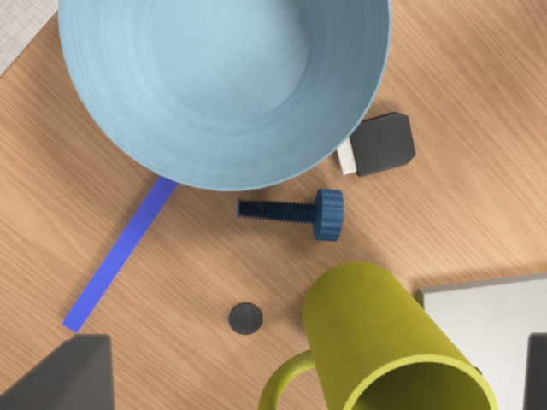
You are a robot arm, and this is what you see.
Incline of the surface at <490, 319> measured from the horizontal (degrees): 0
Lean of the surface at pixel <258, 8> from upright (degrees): 90
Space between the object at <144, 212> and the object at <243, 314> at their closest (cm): 7
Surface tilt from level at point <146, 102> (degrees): 55
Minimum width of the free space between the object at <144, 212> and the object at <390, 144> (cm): 9
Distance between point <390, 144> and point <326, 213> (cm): 5
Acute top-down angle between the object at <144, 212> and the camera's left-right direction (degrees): 55
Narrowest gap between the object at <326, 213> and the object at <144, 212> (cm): 3
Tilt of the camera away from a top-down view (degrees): 13
